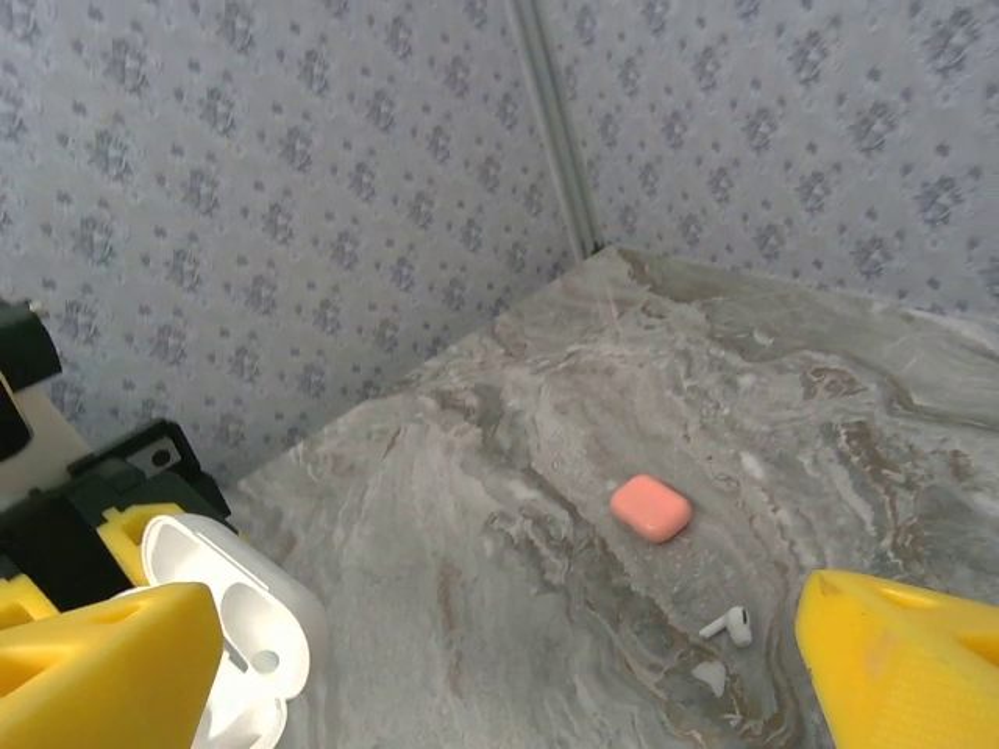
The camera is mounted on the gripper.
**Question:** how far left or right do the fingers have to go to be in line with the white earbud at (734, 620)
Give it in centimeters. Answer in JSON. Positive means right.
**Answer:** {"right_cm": 14.5}

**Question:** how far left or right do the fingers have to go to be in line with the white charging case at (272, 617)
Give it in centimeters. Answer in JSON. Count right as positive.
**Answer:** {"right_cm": -5.1}

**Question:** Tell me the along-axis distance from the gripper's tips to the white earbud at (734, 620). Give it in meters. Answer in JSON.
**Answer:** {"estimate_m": 0.207}

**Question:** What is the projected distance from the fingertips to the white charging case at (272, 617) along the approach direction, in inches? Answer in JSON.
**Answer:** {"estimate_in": 1.1}

